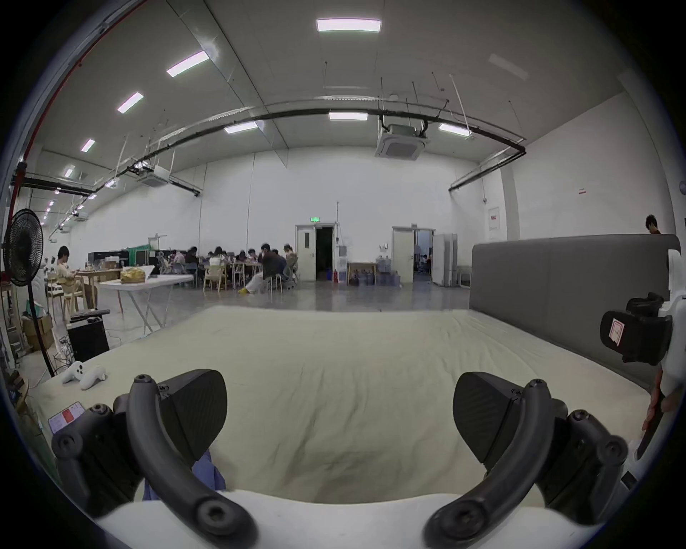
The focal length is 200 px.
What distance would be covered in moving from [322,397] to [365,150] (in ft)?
27.539

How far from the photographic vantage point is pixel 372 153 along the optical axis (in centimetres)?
700.0

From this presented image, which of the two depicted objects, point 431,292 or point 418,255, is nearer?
point 431,292

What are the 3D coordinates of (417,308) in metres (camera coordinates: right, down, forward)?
(1.476, 0.668, 3.852)

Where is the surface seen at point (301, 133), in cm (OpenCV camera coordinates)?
(-146.3, -503.1, 595.1)

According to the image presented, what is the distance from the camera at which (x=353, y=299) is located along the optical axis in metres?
4.731

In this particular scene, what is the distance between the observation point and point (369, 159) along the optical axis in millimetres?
7032

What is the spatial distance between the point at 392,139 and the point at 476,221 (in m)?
6.089

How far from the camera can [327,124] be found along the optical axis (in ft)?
18.146

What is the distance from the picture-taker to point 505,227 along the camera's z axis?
605.4cm

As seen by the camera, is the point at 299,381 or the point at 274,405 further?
the point at 299,381

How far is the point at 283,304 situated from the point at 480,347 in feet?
12.162

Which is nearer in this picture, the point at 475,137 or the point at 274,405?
the point at 274,405

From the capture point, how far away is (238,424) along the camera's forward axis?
13.06 inches

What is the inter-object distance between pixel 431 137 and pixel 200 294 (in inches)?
347.57

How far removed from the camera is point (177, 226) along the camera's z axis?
6.978m

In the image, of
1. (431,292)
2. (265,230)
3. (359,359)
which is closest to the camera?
(359,359)

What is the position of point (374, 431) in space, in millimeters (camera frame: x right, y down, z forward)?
(68, 333, 348)

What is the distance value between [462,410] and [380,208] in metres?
7.692

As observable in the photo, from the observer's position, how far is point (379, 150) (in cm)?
389.9

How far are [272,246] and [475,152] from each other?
9.000m

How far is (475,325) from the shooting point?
100.1cm

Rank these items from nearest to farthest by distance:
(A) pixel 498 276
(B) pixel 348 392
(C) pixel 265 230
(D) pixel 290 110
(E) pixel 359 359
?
(B) pixel 348 392 → (E) pixel 359 359 → (A) pixel 498 276 → (D) pixel 290 110 → (C) pixel 265 230
